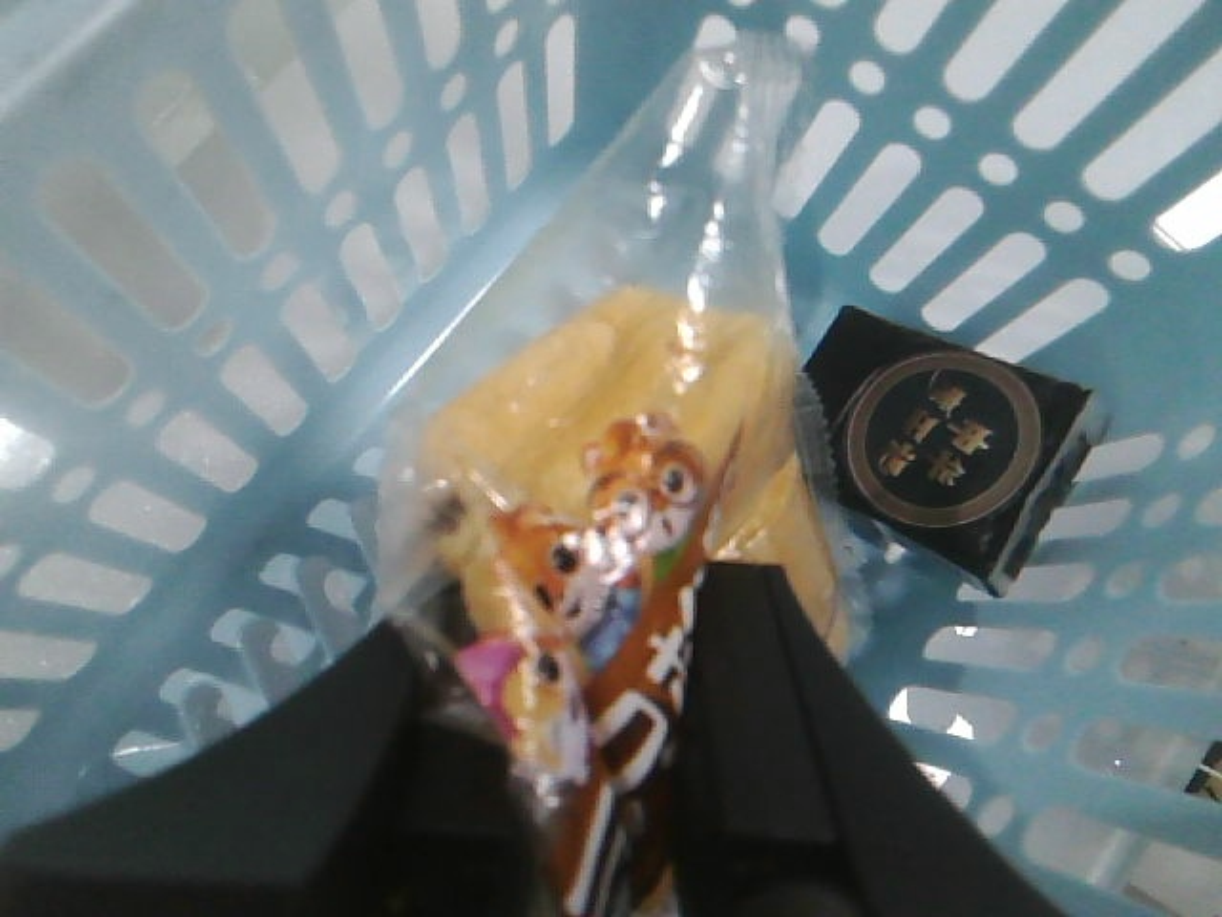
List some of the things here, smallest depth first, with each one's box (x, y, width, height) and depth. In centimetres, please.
blue plastic basket: [0, 0, 1222, 917]; 18.0 cm
black square box: [806, 306, 298, 290]; 23.6 cm

